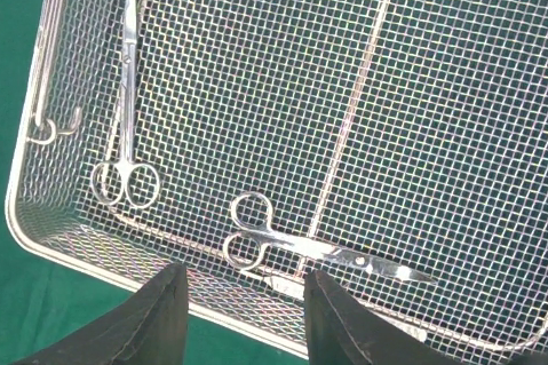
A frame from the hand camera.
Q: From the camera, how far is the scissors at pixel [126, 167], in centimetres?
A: 34.6
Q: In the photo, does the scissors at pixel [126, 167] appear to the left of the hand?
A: Yep.
